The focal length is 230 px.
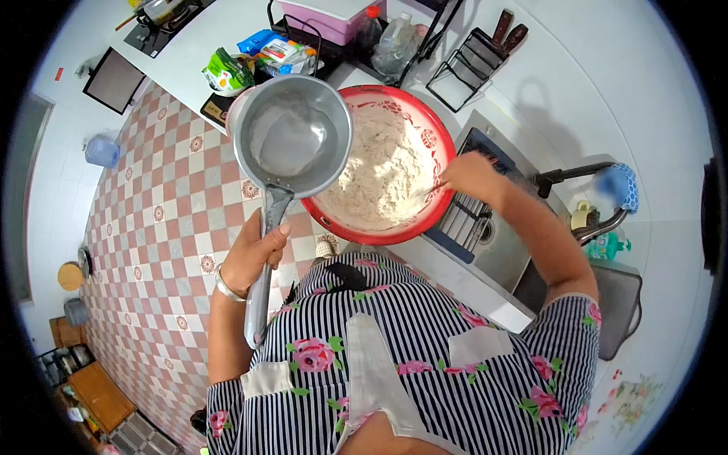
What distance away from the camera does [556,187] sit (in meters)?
0.662

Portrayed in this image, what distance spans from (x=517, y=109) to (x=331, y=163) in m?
0.641

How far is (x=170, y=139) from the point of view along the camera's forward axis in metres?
1.312

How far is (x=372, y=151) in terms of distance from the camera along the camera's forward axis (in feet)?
1.812

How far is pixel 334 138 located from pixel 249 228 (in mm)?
218

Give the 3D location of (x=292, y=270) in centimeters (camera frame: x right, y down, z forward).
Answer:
(-43.6, 33.6, 133.1)

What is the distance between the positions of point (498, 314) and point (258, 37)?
1.089 m

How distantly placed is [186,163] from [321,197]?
1.487 m

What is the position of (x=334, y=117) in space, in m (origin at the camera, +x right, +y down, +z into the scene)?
(-0.052, -0.171, 0.380)

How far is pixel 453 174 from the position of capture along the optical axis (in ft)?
1.394

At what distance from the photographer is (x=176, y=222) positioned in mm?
1271

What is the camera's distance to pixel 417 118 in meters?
0.523

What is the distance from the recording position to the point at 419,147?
0.563 m

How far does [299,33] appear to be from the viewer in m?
0.568

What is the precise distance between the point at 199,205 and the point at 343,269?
143.1 cm

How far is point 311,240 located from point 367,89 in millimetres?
1044

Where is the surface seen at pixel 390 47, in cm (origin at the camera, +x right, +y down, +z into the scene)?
(6.2, -40.6, 45.4)

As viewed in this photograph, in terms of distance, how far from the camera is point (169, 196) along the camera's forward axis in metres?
1.597
